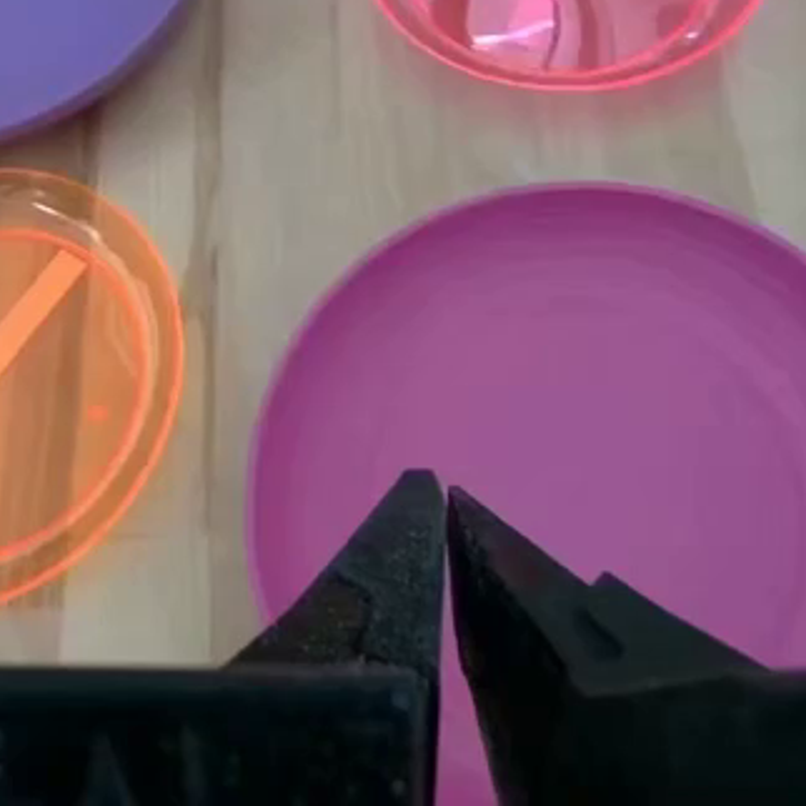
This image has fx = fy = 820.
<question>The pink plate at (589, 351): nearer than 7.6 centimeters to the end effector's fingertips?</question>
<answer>no</answer>
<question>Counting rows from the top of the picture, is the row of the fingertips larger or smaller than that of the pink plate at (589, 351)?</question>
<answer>larger</answer>
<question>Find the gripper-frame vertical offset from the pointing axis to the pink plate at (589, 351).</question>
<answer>3.2 centimeters down</answer>
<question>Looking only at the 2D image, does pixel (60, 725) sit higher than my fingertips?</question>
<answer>no</answer>
